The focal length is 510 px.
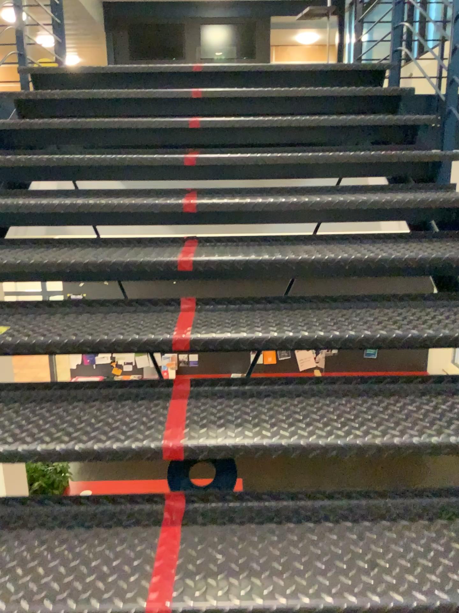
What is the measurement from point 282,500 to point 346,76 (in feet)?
7.80

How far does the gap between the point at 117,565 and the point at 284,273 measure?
3.44ft

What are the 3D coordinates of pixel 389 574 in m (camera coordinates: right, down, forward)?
(0.32, 0.54, 1.00)

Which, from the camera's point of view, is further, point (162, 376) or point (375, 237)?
point (375, 237)

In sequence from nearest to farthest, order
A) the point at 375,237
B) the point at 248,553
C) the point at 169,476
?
1. the point at 248,553
2. the point at 169,476
3. the point at 375,237

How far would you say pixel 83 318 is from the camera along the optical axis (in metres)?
1.61

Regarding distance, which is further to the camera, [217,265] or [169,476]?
[217,265]

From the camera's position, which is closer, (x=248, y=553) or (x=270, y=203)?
(x=248, y=553)

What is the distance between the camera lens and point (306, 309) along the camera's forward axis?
1.65 meters

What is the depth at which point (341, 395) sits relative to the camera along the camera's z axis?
1.42 m

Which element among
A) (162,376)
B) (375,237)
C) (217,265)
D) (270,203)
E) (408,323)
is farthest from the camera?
(270,203)

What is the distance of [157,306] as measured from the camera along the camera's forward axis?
5.56 ft

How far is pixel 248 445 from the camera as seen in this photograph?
1.19 metres

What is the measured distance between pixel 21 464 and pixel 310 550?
2.26 ft

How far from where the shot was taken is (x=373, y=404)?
1.36 metres

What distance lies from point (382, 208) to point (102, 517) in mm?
1562

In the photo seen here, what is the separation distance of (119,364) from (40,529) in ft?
1.49

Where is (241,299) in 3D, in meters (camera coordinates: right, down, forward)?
(0.04, 0.00, 1.73)

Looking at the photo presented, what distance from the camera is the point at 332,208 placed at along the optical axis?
2.10m

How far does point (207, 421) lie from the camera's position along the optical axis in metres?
1.29

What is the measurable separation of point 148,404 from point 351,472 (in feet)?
1.83

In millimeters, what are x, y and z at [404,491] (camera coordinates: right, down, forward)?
(428, 465, 1235)

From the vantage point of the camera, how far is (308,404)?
137 centimetres
